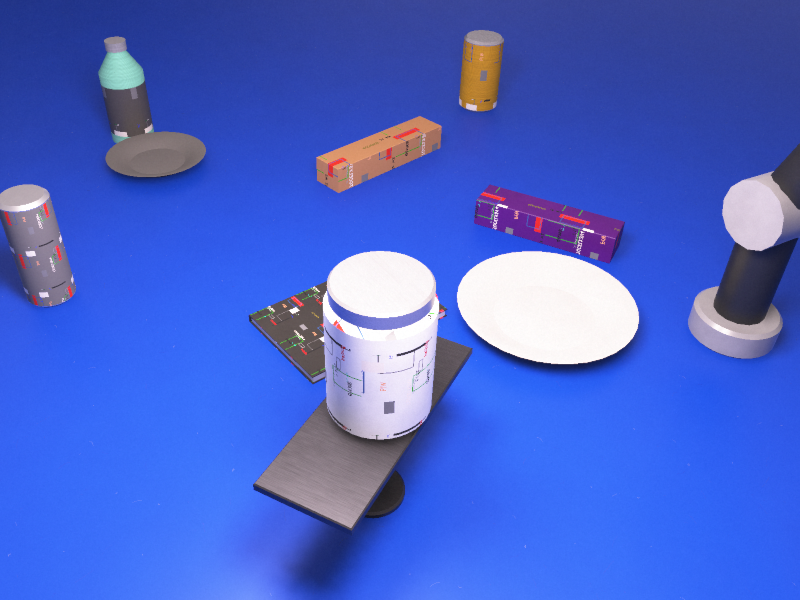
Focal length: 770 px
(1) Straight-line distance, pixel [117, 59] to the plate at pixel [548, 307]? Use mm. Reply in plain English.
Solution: They're about 722 millimeters apart.
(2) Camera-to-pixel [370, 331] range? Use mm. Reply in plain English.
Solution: Roughly 528 millimeters from the viewpoint.
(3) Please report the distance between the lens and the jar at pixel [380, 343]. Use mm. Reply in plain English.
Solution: Roughly 529 millimeters.
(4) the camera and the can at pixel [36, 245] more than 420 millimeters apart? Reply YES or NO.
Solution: YES
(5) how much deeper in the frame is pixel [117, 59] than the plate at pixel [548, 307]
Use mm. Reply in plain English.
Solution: About 222 millimeters further away.
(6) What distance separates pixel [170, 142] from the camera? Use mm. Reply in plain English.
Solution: The camera is 1183 millimeters from pixel [170, 142].
